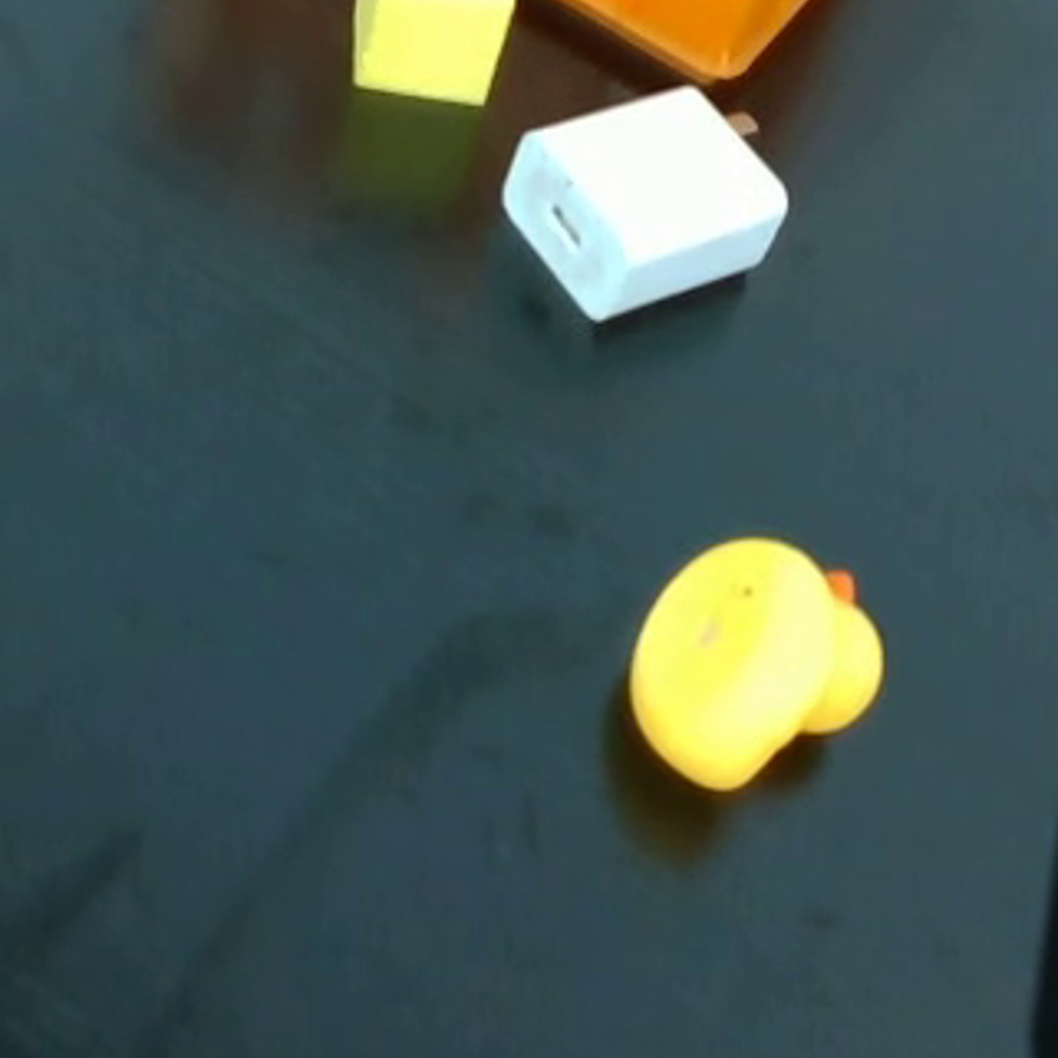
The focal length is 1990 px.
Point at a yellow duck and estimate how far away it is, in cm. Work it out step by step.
Pixel: (749, 660)
Edge pixels: (692, 563), (793, 737)
Size in the image = √((793 − 692)² + (737 − 563)²) = 201 px
Real size ≈ 4.1 cm
Depth = focal length × real size ÷ size in the image = 1990 × 4.1 ÷ 201 = 40.6 cm
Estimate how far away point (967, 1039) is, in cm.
38.0
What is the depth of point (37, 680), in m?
0.386
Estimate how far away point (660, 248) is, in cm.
46.6
